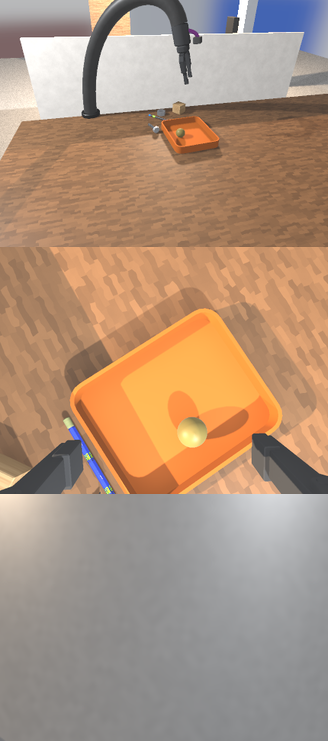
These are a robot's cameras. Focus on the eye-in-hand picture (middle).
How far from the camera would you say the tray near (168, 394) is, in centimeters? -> 38.5 cm
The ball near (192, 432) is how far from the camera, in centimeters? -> 34.0 cm
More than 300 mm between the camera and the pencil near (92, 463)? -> yes
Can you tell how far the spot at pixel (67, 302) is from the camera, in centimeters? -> 40.2 cm
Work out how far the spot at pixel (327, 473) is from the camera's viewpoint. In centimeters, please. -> 37.7 cm
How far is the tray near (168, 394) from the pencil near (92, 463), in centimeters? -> 13.8 cm
